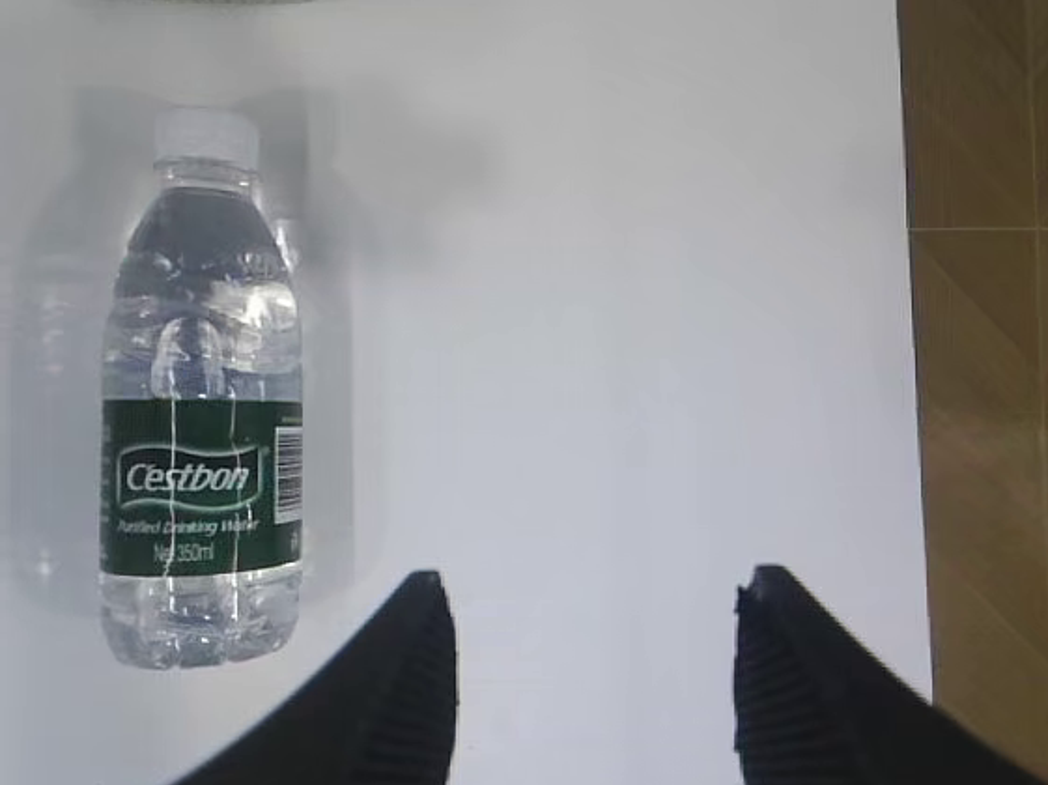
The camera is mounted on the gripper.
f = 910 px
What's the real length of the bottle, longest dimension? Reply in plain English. It's about 176 mm long.
